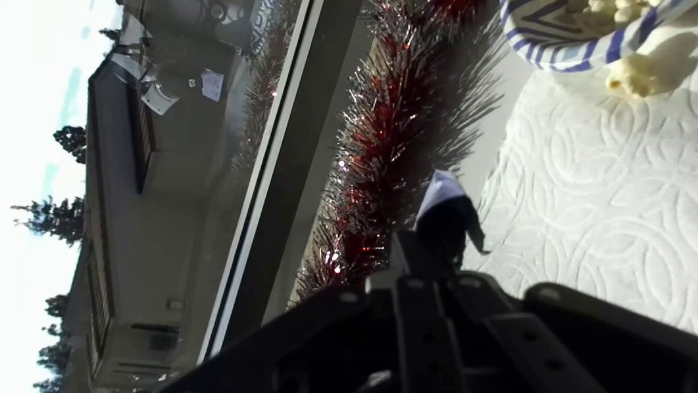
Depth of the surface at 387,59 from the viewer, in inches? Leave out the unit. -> 16.0
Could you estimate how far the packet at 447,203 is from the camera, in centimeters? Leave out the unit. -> 16.3
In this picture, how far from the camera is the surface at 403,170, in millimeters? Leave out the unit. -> 414
